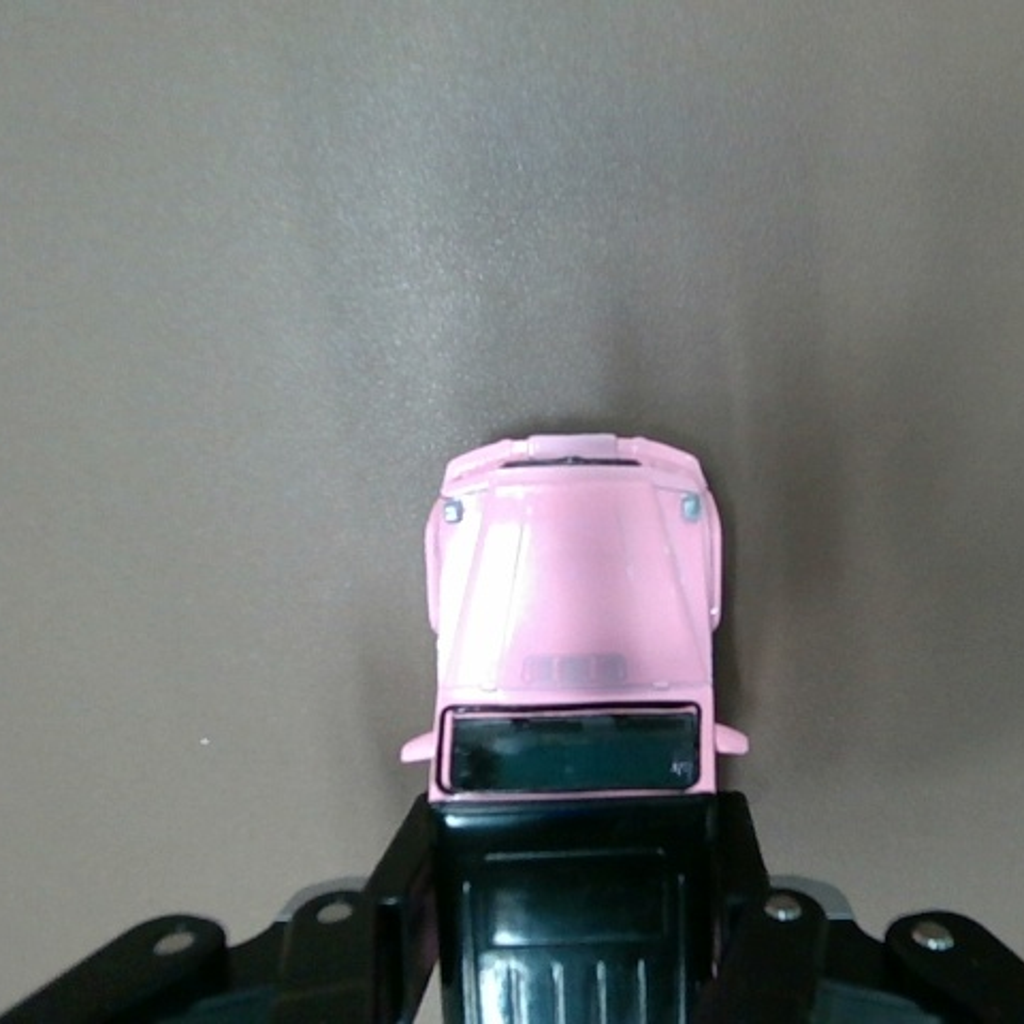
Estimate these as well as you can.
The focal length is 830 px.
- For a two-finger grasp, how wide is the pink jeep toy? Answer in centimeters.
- 4.8 cm
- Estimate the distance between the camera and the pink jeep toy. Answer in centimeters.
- 13.3 cm
